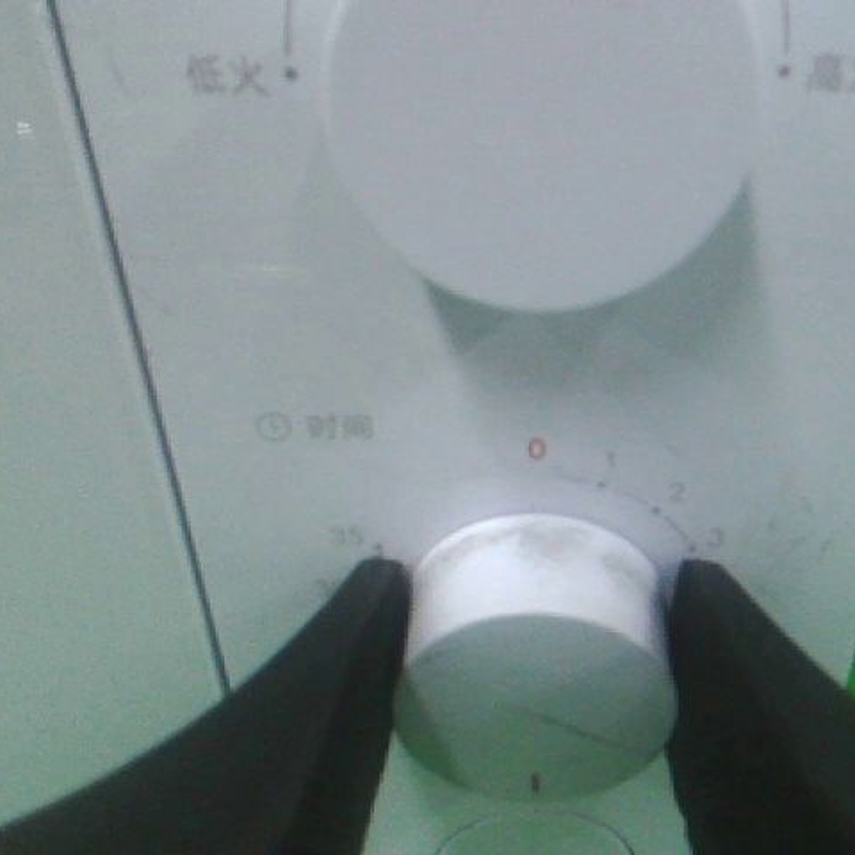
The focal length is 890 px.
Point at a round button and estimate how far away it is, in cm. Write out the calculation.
Position in the image: (544, 152)
Edges: (332, 154), (750, 154)
Size in pixels = 750 - 332 = 418 px
Physical size ~ 3.6 cm
Depth = focal length * physical size / size in pixels = 890 * 3.6 / 418 = 7.7 cm
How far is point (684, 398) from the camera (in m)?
0.11
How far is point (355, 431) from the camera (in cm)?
11.1
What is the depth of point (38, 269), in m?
0.10
